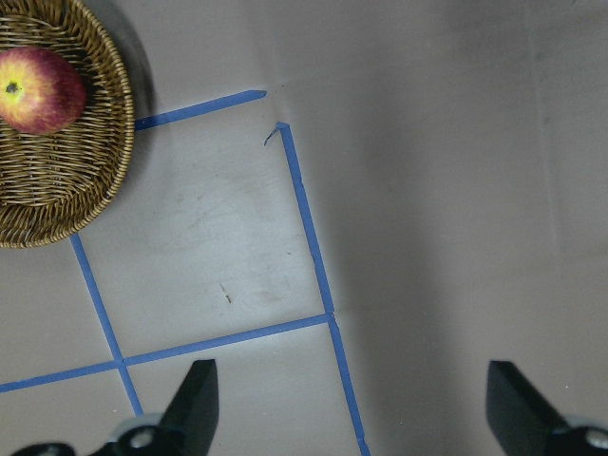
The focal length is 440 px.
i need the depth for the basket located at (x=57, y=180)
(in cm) 43.2
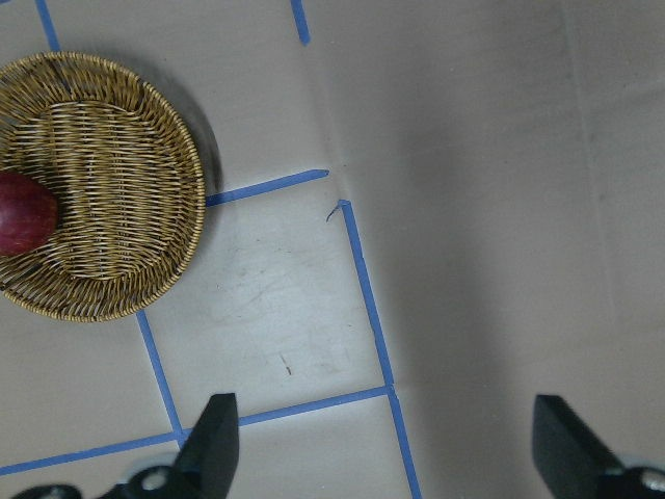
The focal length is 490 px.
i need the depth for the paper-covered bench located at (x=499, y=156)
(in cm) 46.5
